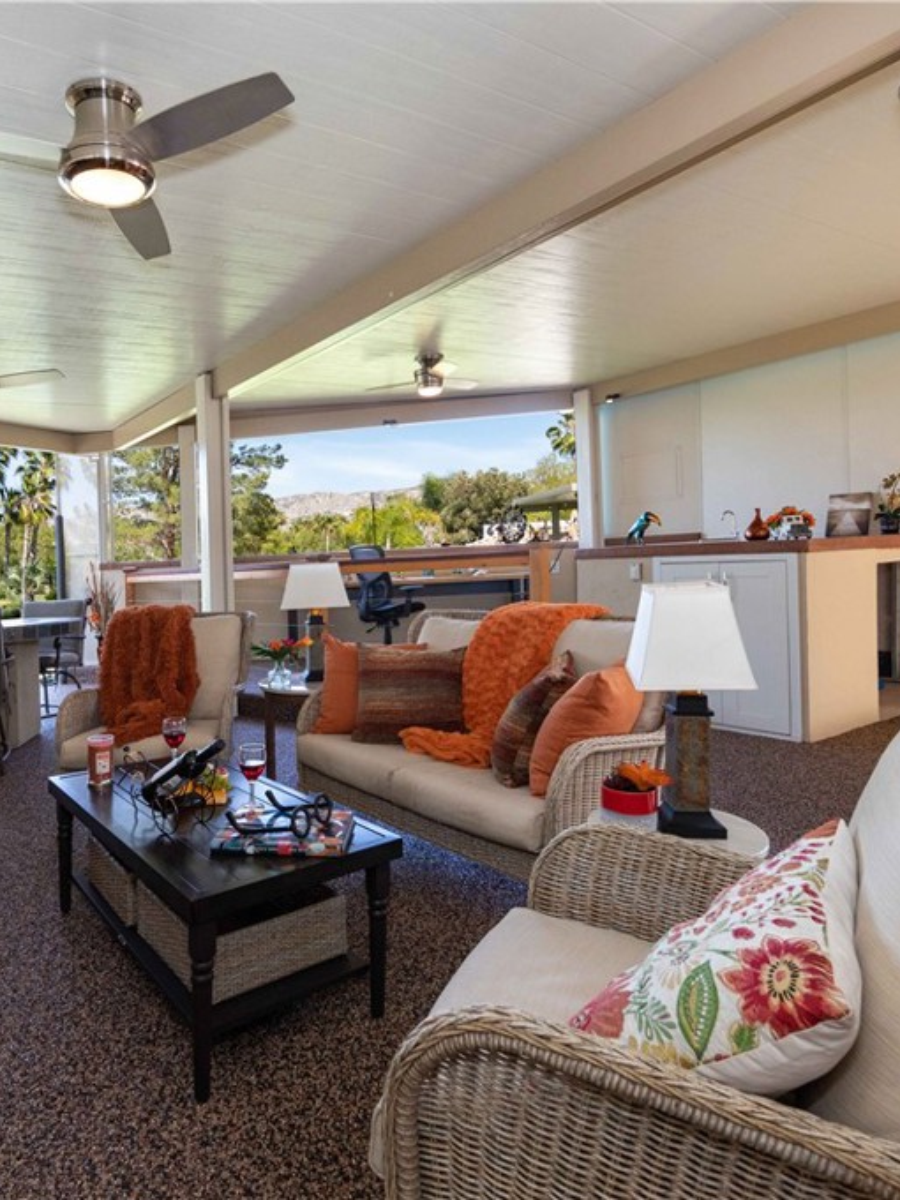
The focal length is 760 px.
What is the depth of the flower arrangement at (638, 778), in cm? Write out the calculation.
Edge pixels: (608, 776), (669, 776)
Real span ≈ 15.2 cm
Span in the image = 669 − 608 = 61 px
Depth = focal length × real span ÷ span in the image = 760 × 15.2 ÷ 61 = 189.4 cm
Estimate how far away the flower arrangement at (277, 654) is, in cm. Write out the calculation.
Edge pixels: (251, 649), (309, 648)
Real span ≈ 31.5 cm
Span in the image = √((309 − 251)² + (649 − 648)²) = 58 px
Depth = focal length × real span ÷ span in the image = 760 × 31.5 ÷ 58 = 412.8 cm
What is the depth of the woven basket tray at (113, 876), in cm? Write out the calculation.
Edge pixels: (84, 849), (136, 915)
Real span ≈ 25.7 cm
Span in the image = √((136 − 84)² + (915 − 849)²) = 84 px
Depth = focal length × real span ÷ span in the image = 760 × 25.7 ÷ 84 = 232.5 cm
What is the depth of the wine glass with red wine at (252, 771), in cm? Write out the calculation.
Edge pixels: (246, 743), (256, 799)
Real span ≈ 18.0 cm
Span in the image = √((256 − 246)² + (799 − 743)²) = 57 px
Depth = focal length × real span ÷ span in the image = 760 × 18.0 ÷ 57 = 240.0 cm
